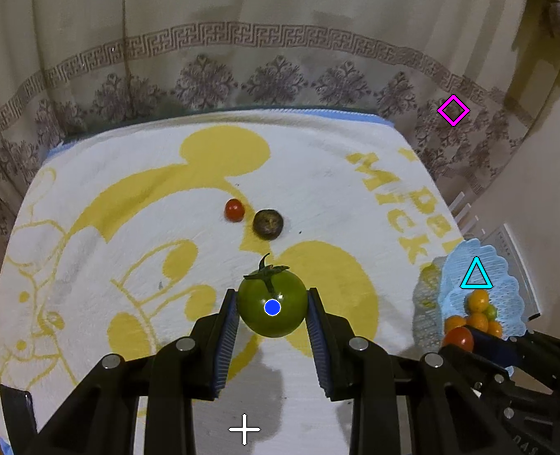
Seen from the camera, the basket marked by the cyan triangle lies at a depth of 0.308 metres.
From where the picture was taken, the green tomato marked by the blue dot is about 0.104 metres away.
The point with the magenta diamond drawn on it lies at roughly 0.498 metres from the camera.
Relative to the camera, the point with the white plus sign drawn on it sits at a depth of 0.200 metres.
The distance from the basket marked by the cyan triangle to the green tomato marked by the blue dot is 0.378 metres.
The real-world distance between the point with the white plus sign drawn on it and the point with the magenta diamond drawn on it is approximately 0.776 metres.
